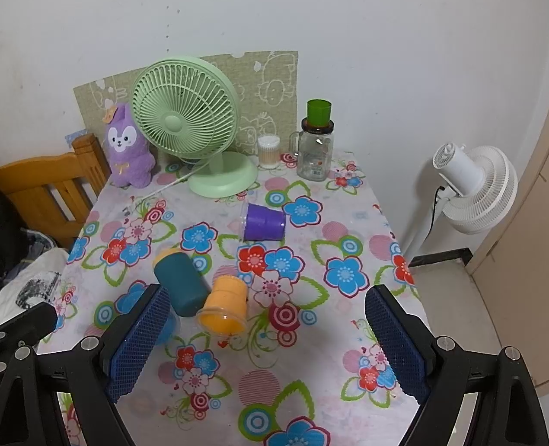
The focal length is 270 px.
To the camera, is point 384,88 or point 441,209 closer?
point 384,88

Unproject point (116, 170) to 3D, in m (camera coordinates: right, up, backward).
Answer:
(-0.408, 0.135, -0.594)

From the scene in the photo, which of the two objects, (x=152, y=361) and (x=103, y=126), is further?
(x=103, y=126)

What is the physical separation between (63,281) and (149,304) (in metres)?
0.529

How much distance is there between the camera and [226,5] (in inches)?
17.04

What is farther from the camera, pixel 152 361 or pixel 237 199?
pixel 237 199

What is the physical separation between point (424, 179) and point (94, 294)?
1030 mm

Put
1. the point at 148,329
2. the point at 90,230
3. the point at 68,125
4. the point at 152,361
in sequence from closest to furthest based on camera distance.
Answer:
the point at 148,329
the point at 152,361
the point at 90,230
the point at 68,125

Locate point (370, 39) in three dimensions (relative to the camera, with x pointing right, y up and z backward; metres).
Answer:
(0.239, 0.446, -0.505)

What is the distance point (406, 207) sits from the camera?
3.064 ft

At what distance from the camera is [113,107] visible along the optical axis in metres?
0.548

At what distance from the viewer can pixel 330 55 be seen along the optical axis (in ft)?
1.769

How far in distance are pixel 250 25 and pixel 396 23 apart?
1.190 ft

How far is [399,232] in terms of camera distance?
1.041m

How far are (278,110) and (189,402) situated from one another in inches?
25.77

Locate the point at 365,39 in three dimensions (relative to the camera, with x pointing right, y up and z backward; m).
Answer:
(0.227, 0.442, -0.507)

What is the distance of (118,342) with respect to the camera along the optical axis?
74 millimetres

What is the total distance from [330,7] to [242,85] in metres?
0.292

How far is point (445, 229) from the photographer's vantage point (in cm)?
112.4

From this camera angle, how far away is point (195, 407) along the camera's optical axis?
29.8 cm

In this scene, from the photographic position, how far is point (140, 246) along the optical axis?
1.648 ft

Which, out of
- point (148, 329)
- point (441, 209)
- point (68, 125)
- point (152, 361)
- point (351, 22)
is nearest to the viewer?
point (148, 329)

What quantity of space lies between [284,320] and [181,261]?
191 mm
